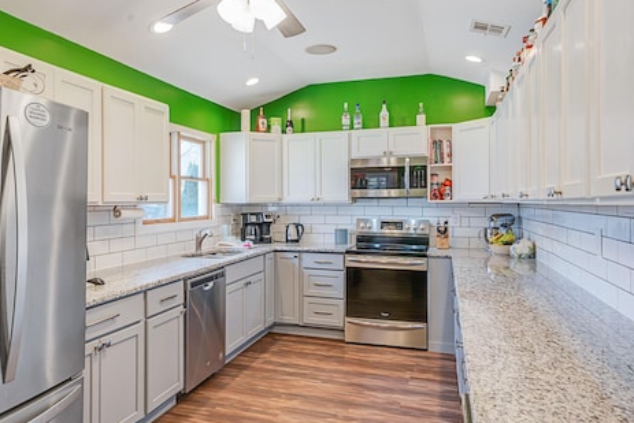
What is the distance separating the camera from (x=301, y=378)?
3.69m

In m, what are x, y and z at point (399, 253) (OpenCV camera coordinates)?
(0.77, 0.40, 4.55)

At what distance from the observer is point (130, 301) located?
258cm

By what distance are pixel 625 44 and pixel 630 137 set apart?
0.70 feet

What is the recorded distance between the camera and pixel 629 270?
6.61 feet

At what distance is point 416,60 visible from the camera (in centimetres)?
453

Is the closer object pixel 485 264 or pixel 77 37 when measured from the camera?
pixel 77 37

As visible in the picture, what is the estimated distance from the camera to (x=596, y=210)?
2.39m

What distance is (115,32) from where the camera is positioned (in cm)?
300

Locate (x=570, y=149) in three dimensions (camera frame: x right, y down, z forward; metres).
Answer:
(0.81, -0.20, 1.58)

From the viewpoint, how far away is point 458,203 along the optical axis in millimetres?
4926

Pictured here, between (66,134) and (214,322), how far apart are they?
2140mm

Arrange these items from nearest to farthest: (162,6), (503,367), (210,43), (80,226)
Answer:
(503,367) → (80,226) → (162,6) → (210,43)

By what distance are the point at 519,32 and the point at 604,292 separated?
1.75m

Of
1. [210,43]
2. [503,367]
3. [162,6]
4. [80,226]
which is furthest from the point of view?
[210,43]

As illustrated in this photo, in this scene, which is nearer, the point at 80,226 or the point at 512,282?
the point at 80,226

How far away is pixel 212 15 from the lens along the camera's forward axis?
3.21m

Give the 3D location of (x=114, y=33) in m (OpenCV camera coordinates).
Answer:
(-1.36, -1.19, 3.01)

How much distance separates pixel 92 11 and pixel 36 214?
1.68 metres

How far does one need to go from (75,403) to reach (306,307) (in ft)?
9.94

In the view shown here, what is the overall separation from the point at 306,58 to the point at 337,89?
0.95 metres

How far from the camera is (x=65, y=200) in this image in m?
1.74

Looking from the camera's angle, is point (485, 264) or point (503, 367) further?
point (485, 264)
